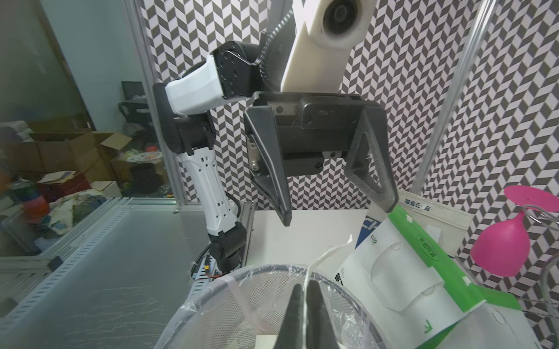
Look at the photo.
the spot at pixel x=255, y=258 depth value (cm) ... 61
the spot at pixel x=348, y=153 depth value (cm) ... 18
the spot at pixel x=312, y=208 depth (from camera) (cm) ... 87
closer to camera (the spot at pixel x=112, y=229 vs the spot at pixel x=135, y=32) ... spot at pixel x=135, y=32
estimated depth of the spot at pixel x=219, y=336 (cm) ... 26
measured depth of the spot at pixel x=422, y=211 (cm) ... 42
